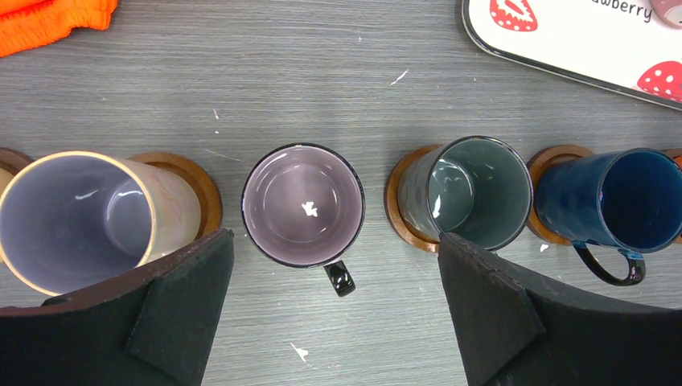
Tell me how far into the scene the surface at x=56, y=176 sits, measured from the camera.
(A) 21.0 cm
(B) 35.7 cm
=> A
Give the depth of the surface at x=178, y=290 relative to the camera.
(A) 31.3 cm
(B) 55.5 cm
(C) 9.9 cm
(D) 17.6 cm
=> C
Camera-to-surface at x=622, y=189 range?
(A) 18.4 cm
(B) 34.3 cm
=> B
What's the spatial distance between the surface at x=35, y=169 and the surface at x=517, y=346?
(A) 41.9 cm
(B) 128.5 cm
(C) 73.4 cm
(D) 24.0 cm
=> D
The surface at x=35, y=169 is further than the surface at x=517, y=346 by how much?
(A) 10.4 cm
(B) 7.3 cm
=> A
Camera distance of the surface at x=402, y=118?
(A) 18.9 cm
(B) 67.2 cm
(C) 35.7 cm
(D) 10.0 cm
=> C
